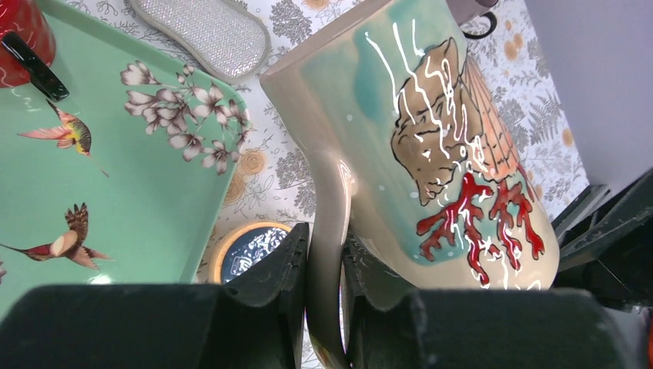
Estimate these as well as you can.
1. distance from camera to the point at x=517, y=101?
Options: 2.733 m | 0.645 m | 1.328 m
0.645 m
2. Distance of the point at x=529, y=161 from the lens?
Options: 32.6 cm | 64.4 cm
64.4 cm
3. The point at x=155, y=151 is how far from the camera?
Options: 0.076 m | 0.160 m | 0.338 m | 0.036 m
0.338 m
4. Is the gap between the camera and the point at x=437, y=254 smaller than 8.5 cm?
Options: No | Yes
No
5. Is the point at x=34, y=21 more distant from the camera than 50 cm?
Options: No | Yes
No
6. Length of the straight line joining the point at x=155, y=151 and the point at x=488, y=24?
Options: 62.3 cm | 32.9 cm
62.3 cm
